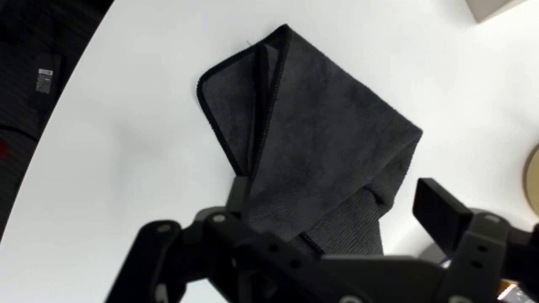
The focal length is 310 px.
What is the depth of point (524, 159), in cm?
28.0
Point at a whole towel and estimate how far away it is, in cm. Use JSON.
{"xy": [318, 141], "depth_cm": 28.9}
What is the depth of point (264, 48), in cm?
28.7
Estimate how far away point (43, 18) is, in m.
1.127
